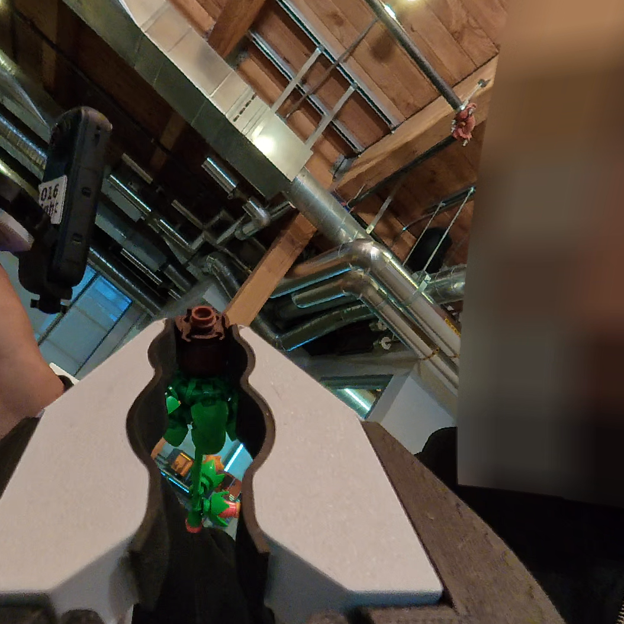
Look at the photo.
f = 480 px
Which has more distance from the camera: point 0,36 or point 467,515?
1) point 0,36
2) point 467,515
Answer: 1
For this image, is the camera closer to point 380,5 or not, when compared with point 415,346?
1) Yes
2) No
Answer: 1
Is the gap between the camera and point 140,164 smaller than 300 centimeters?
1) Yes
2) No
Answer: 2
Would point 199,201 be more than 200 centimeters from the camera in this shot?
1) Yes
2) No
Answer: 1
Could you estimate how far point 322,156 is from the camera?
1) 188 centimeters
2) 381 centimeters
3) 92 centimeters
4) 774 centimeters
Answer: 2
